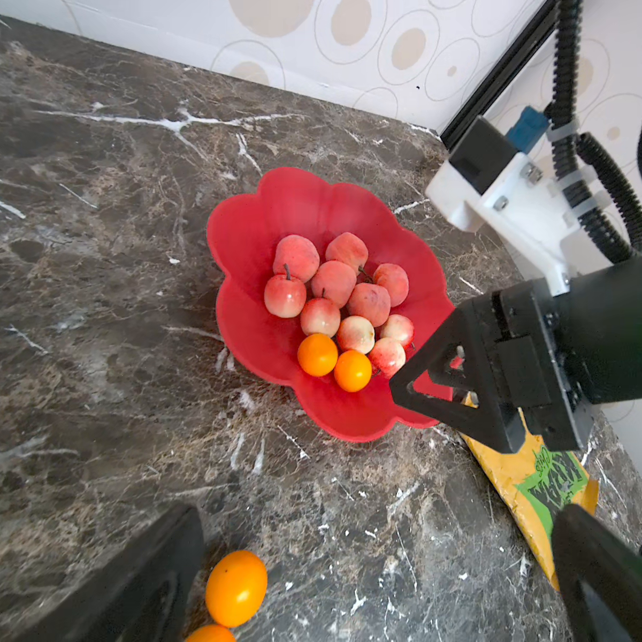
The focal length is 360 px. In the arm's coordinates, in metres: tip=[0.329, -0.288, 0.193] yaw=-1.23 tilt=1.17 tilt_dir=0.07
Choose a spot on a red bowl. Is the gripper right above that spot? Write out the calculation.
Red bowl: at (255, 244)
Going straight down, the gripper lands at: (225, 563)
Error right in the image: about -0.028 m (measured parallel to the ground, though from here the point appears right of the landing spot)
Error up in the image: about 0.220 m
Image right, in the arm's axes = (cos(yaw), sin(yaw)) = (cos(-1.23), sin(-1.23)) = (0.334, -0.942)
Image up, in the arm's axes = (-sin(yaw), cos(yaw)) = (0.942, 0.334)
Move = error right * image right + error up * image up = -0.028 * (0.334, -0.942) + 0.220 * (0.942, 0.334) = (0.198, 0.100) m
Goal = tip + move = (0.329, -0.288) + (0.198, 0.100) = (0.527, -0.188) m
Length of the move = sqrt(0.198^2 + 0.100^2) = 0.222 m
Lined up (within 0.02 m)? 0.222 >= 0.02, so no
